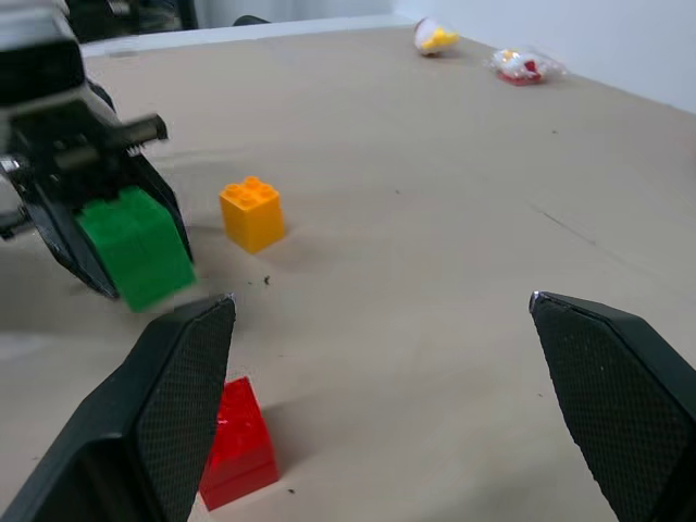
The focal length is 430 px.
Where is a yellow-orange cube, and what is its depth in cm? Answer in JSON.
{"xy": [250, 203], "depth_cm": 27.9}
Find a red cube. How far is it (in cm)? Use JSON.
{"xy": [240, 467], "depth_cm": 15.9}
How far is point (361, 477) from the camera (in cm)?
17.8
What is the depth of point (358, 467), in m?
0.18
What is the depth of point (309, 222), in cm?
32.5
